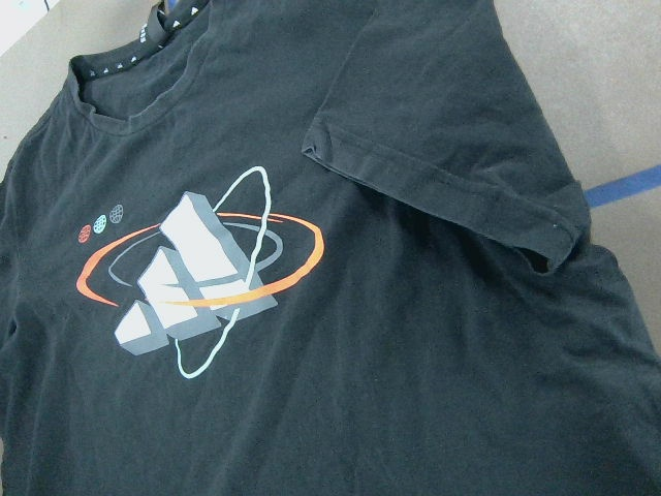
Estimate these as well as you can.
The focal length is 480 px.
How far is point 464,161 from where the picture was taken? [millimeters] Answer: 252 mm
How far is point 587,25 from where the picture was taken? [millimeters] Answer: 254 mm
How far is point 354,463 from where the picture was taken? [millimeters] Answer: 279 mm
How far is point 634,399 from where the picture was taken? [millimeters] Answer: 215 mm
How far is point 29,320 from where the picture was taken? [millimeters] Answer: 463 mm
